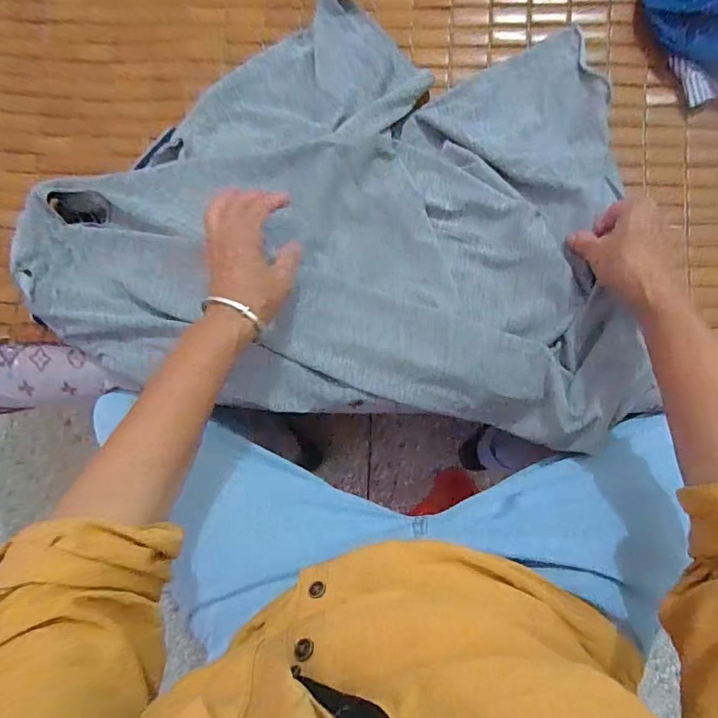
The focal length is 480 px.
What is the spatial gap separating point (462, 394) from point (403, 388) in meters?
0.059

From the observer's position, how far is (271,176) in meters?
0.495

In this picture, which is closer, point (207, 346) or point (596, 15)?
point (207, 346)

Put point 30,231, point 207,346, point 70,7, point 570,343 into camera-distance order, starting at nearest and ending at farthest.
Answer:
point 207,346 < point 570,343 < point 30,231 < point 70,7

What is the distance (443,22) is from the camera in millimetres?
559

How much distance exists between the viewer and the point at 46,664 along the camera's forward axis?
0.227 m

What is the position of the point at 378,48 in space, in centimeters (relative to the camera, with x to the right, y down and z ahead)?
(2.3, -32.5, 54.8)

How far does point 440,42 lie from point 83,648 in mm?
627

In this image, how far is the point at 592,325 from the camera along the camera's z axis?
1.501ft

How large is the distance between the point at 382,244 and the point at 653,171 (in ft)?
0.956

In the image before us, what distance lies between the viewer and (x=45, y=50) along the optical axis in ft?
1.916

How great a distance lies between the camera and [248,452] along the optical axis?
0.487 metres

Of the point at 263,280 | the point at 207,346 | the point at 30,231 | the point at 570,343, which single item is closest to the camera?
the point at 207,346

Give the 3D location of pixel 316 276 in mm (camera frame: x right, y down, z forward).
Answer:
(-41, -80, 502)

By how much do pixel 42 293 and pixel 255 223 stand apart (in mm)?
233

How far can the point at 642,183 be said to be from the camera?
19.64 inches

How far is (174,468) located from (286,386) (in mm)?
165

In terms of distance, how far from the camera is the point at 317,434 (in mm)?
926

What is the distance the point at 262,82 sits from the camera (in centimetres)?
55.3

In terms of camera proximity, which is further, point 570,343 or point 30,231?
point 30,231

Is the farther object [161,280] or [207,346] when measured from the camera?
[161,280]

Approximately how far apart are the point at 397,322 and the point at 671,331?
0.772ft

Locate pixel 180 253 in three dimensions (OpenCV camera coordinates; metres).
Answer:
(-0.180, -0.102, 0.512)
